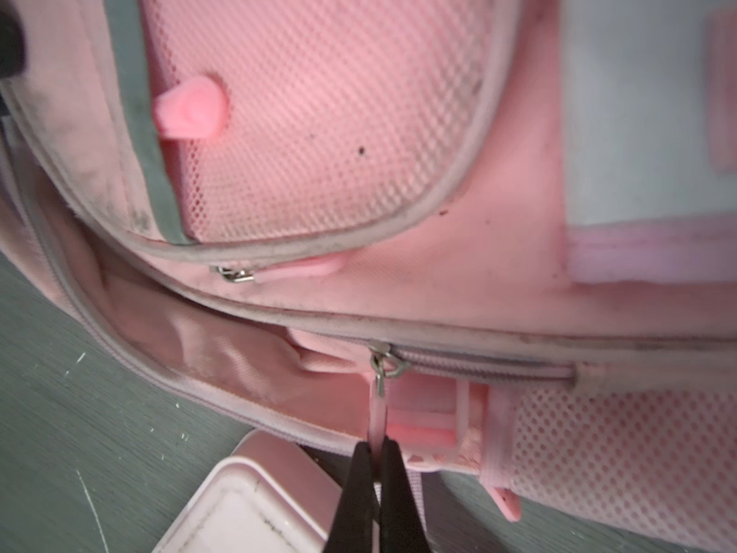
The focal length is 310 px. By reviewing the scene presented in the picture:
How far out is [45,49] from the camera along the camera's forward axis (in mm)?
91

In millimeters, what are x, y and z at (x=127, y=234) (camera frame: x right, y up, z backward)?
(-78, 13, -104)

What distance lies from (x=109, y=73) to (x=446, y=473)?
17.6 centimetres

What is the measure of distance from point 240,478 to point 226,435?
0.137 ft

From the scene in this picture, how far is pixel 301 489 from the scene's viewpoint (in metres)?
0.135

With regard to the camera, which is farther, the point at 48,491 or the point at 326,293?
the point at 48,491

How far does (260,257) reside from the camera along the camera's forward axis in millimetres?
82

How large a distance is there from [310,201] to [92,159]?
0.261 feet

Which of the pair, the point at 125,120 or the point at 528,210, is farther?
the point at 125,120

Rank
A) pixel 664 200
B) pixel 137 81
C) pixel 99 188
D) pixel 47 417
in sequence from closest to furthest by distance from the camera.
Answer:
1. pixel 664 200
2. pixel 137 81
3. pixel 99 188
4. pixel 47 417

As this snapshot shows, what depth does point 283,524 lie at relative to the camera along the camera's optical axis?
12.9 cm

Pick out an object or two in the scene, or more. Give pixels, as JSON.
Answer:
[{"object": "metal slider", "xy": [384, 367]}]

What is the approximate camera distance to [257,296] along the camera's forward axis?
9.7cm

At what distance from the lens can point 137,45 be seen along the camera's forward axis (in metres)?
0.079

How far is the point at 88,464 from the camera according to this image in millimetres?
201

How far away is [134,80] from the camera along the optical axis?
8.1 cm

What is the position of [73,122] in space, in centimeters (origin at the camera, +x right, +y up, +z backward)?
(-8.9, 4.3, -9.6)

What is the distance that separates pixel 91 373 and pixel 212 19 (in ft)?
0.672
